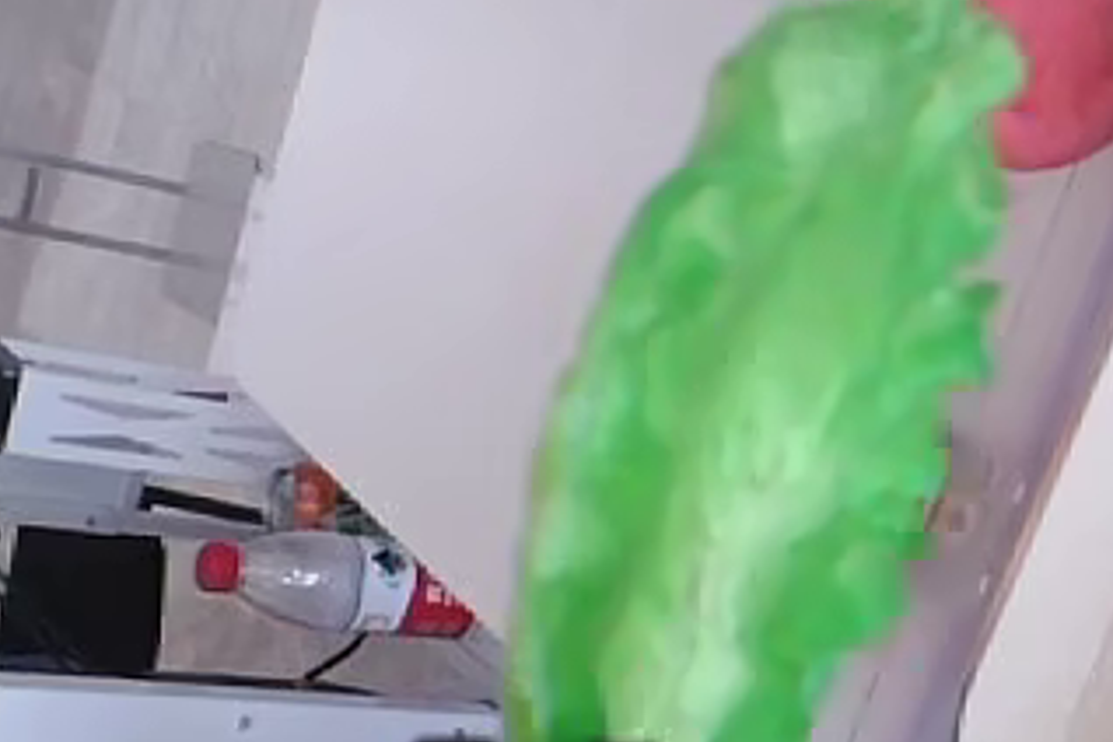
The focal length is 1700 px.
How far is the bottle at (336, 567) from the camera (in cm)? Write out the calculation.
Physical span ~ 7.5 cm
Edge pixels: (333, 631), (338, 533)
Span in pixels = sqrt((338 - 333)**2 + (631 - 533)**2) = 98 px
Depth = focal length * physical span / span in pixels = 1700 * 7.5 / 98 = 130.1 cm
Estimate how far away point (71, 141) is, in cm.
361.6
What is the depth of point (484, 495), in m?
0.585
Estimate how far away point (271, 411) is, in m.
0.735
